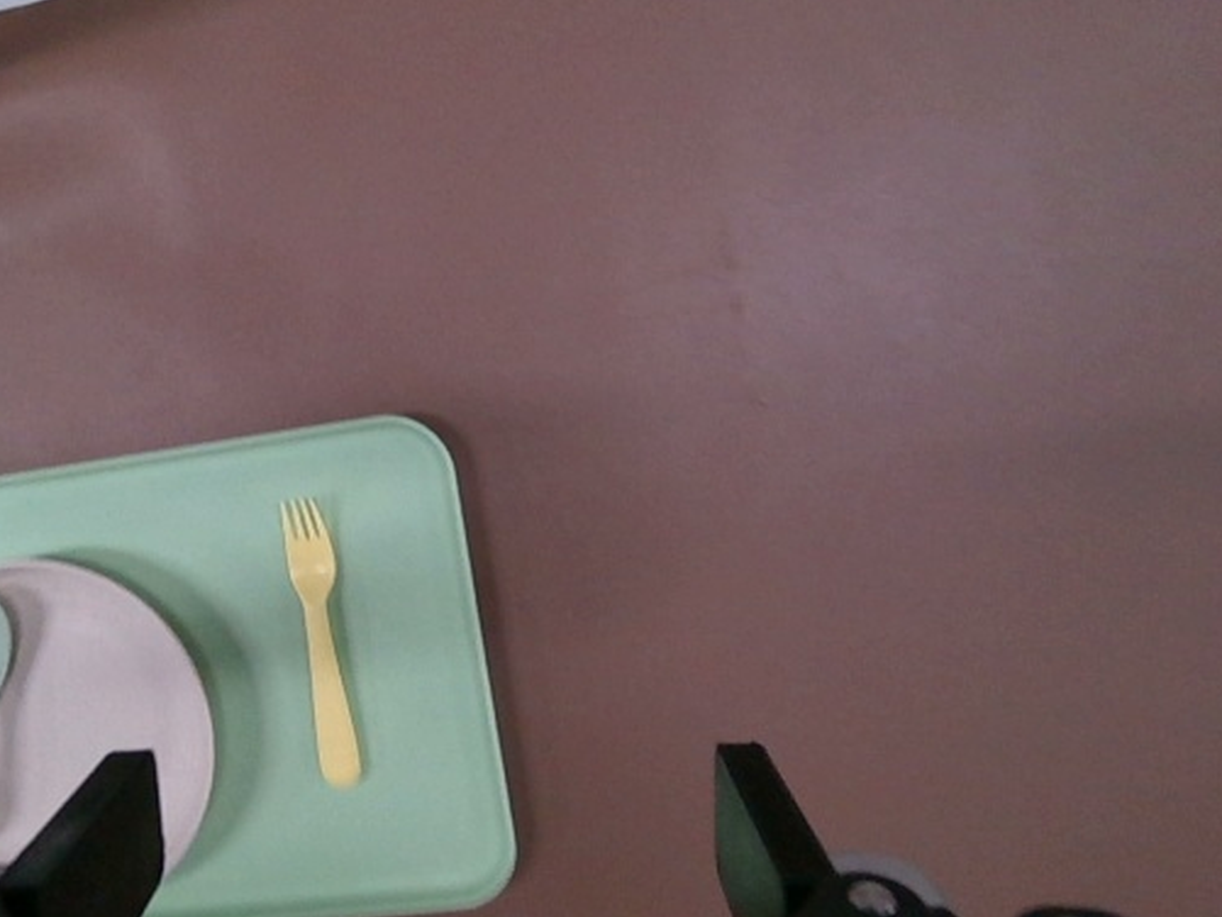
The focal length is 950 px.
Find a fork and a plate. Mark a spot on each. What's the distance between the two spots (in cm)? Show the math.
Fork: pixel (308, 545), depth ≈ 51.2 cm
Plate: pixel (101, 679), depth ≈ 53.0 cm
Difference across the image ≈ 14.5 cm
Depth difference = 53.0 - 51.2 = 1.8 cm
Straight-line distance = sqrt(difference across the image^2 + depth difference^2) = sqrt(14.5^2 + 1.8^2) = 14.6 cm
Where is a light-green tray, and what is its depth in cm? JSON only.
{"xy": [179, 523], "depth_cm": 52.0}
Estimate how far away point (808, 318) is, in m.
0.47
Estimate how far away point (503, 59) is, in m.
0.48
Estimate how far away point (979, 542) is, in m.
0.47
